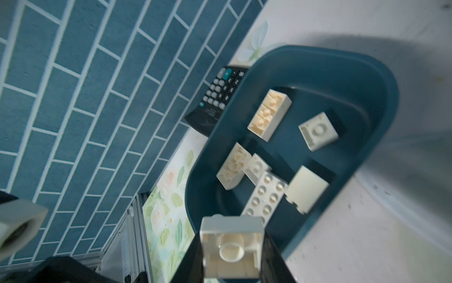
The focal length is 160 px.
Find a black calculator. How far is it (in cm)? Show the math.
Location: (203, 118)
Edge pixels: (195, 129), (233, 66)
Size in the image = sqrt((233 - 195)**2 + (129 - 66)**2) = 74 px
Real size ~ 14.3 cm
Depth = focal length * real size / size in the image = 160 * 14.3 / 74 = 30.9 cm
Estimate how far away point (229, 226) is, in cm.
8.5
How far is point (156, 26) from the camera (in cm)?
29.9
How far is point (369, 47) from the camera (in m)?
0.188
